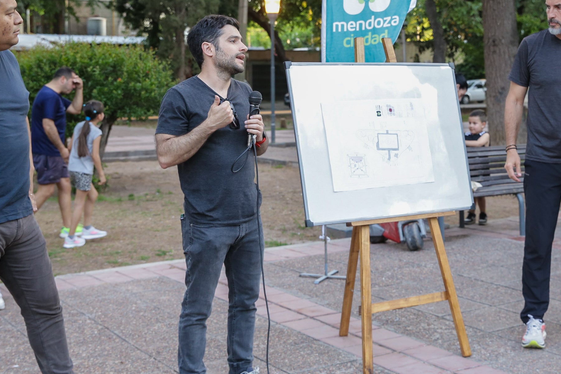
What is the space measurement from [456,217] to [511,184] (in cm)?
87

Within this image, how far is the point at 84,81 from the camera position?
12.5 meters

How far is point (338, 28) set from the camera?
722 centimetres

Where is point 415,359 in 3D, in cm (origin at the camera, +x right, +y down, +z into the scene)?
(75, 96, 448)

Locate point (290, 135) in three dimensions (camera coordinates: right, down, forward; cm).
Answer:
(30, -150, 2378)

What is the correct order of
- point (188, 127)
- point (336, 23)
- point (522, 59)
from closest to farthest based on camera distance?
point (188, 127) → point (522, 59) → point (336, 23)

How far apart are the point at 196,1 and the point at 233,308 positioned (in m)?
27.7

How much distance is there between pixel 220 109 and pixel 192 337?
1.08m

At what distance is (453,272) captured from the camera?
21.4ft

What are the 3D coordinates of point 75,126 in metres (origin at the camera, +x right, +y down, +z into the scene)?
(-2.70, -0.80, 10.96)

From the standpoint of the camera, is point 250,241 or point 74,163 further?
point 74,163

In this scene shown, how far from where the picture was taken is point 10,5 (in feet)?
11.1

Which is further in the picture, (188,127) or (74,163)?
(74,163)

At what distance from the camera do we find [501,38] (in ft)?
40.0

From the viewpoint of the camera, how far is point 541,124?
455 centimetres

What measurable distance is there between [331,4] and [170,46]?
2462cm

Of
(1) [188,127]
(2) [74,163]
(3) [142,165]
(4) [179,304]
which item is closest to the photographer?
(1) [188,127]

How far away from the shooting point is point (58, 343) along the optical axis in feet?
12.3

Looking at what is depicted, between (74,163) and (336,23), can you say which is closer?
(336,23)

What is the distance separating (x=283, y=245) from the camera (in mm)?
8016

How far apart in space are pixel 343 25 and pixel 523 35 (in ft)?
86.4

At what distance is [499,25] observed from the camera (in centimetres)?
1224

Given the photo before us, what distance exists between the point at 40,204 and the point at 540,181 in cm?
464
